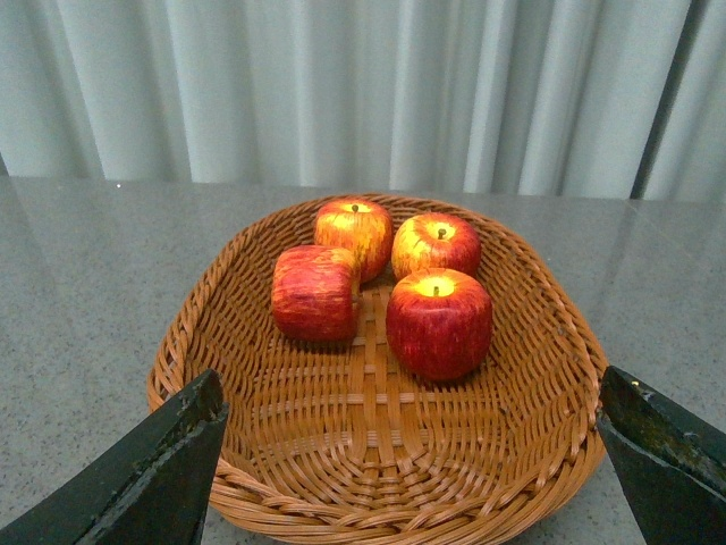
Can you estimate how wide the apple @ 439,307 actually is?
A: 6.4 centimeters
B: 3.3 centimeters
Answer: A
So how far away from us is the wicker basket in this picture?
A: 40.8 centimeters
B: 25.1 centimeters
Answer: B
